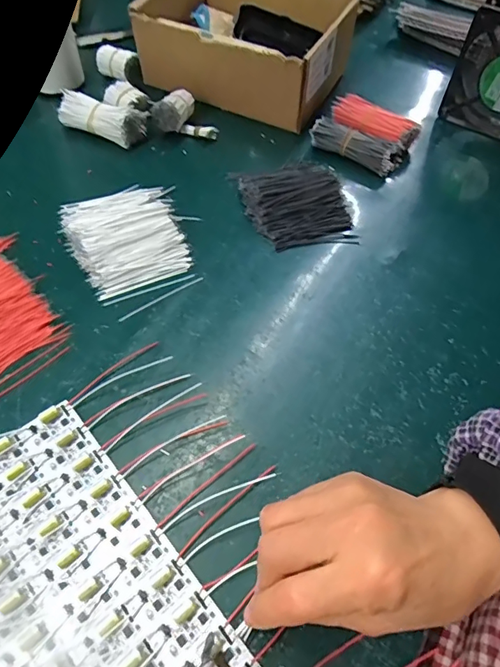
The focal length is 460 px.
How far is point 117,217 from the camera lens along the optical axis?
0.415 metres

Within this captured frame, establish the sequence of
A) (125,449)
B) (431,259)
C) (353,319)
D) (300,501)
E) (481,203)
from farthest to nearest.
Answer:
1. (481,203)
2. (431,259)
3. (353,319)
4. (125,449)
5. (300,501)

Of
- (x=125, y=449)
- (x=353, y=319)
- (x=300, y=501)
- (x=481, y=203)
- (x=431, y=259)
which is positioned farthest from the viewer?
(x=481, y=203)

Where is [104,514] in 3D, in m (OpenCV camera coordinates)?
(-0.091, 0.113, 0.290)

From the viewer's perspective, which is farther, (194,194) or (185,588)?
(194,194)

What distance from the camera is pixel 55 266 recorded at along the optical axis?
0.407m

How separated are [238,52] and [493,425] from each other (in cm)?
42.4

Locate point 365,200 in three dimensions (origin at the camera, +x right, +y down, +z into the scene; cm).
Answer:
(11.9, -13.7, 47.5)

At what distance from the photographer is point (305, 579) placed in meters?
0.218

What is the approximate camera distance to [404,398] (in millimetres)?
344

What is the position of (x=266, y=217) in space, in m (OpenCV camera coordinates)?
(0.015, -0.110, 0.437)

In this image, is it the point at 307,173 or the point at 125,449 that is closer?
the point at 125,449

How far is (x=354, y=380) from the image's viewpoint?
0.353 metres

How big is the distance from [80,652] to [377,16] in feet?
2.738

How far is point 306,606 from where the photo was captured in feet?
0.698

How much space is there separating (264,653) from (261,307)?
0.793 feet

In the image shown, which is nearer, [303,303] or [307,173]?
[303,303]

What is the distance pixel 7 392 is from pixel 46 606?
0.148 metres

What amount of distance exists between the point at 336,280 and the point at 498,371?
0.148 meters

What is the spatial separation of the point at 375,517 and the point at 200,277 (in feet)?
0.830

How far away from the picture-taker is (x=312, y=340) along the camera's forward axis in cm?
37.2

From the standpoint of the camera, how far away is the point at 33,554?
0.275 m

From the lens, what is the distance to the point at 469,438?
28.4cm
